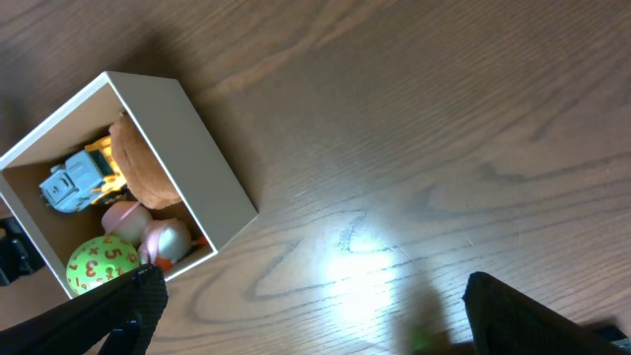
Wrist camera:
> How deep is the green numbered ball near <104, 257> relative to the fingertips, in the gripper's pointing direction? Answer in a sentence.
The forward offset of the green numbered ball near <104, 257> from the gripper's fingertips along the gripper's axis is 188 millimetres.
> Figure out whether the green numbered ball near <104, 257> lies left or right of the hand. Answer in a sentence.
To center on the green numbered ball near <104, 257>, the arm must translate left.
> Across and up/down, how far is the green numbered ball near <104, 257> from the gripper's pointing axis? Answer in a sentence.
Move the gripper 216 millimetres to the left and 141 millimetres down.
